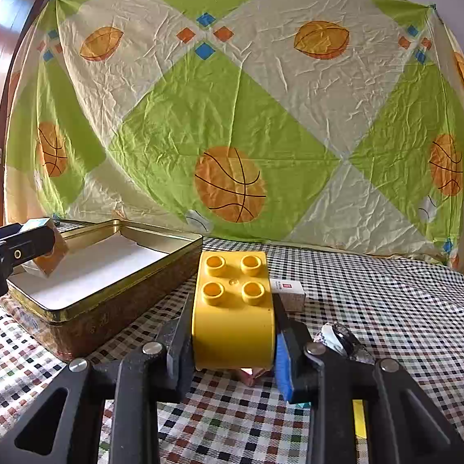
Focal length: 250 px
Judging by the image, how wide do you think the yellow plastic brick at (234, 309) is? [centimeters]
3.1
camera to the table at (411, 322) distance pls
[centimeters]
25.7
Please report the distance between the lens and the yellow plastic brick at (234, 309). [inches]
3.6
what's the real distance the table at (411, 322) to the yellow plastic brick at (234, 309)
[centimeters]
30.4
